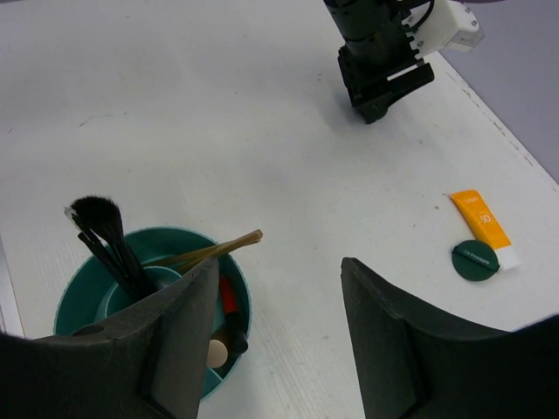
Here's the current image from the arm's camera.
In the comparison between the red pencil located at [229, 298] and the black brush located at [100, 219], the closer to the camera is the black brush.
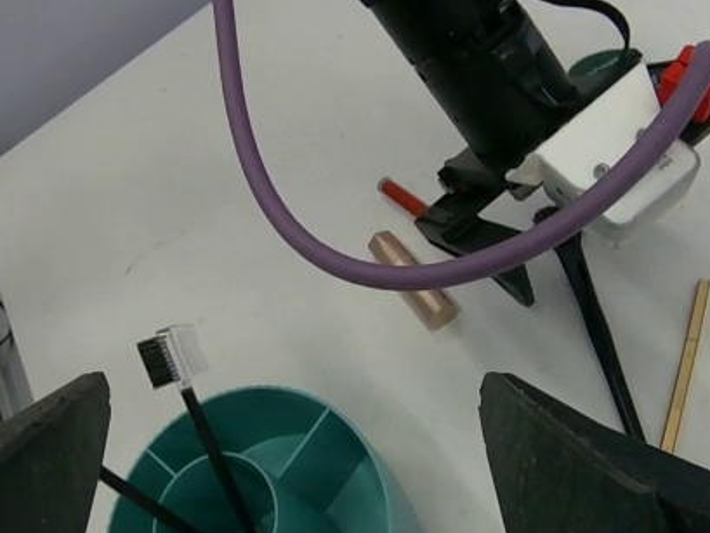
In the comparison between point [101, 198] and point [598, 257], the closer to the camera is point [598, 257].
